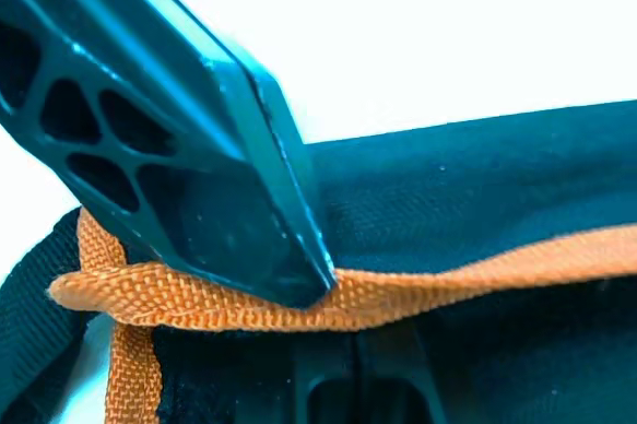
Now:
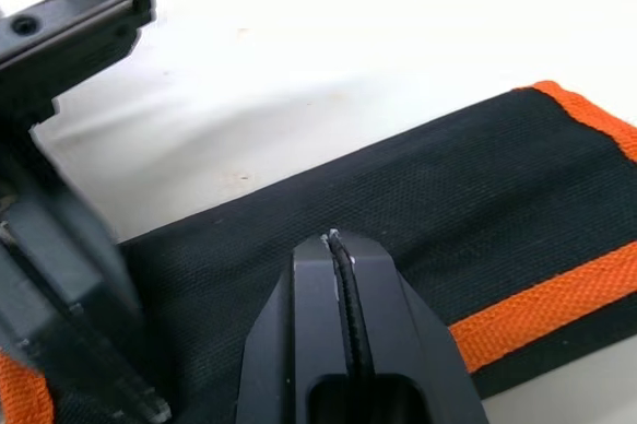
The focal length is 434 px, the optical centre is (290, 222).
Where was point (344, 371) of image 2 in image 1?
on the gripper
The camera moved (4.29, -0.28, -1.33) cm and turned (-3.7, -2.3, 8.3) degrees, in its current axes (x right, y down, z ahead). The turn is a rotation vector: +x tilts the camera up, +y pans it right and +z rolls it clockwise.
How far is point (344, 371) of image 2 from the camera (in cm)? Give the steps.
In image 1: it moves with the camera, so can't triangulate
Depth by eye ≈ 5.8 cm
